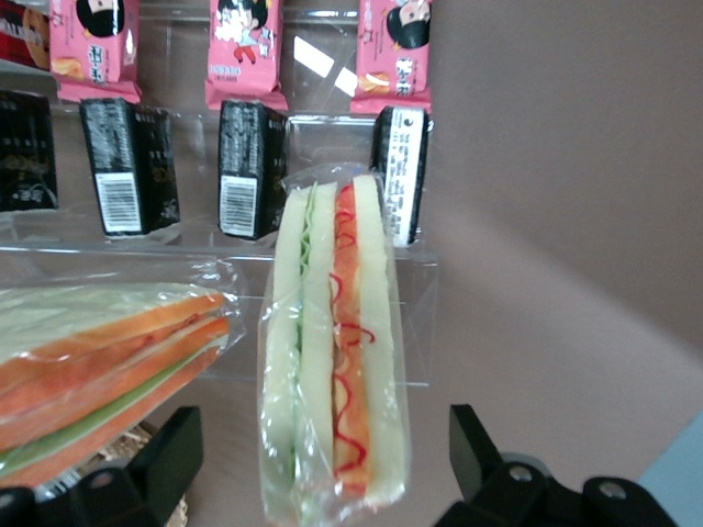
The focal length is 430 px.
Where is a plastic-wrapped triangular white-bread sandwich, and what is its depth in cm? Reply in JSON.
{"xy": [335, 441], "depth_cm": 14.7}
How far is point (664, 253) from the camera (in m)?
0.381
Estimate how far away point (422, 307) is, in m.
0.393
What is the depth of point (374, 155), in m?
0.233
